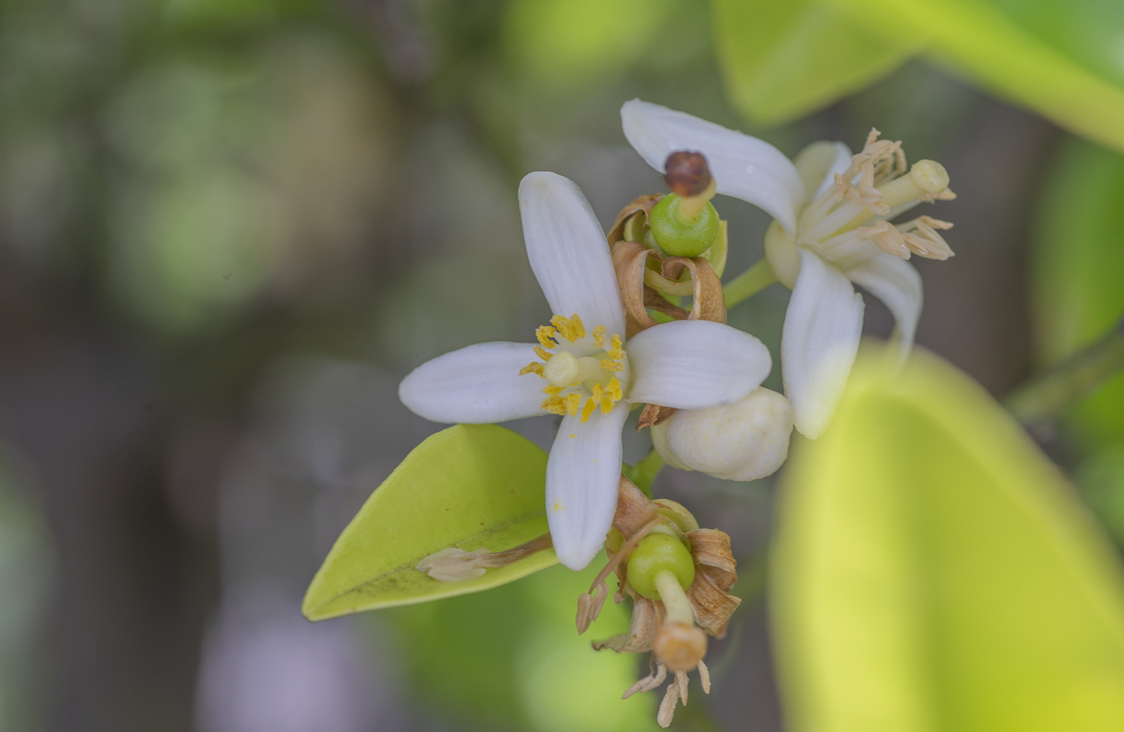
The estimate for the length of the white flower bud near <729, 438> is 10 mm.
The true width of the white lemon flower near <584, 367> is 30 mm.
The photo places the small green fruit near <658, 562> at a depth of 69 mm.
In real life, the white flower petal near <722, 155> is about 17 mm long.
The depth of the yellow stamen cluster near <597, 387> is 78 mm.
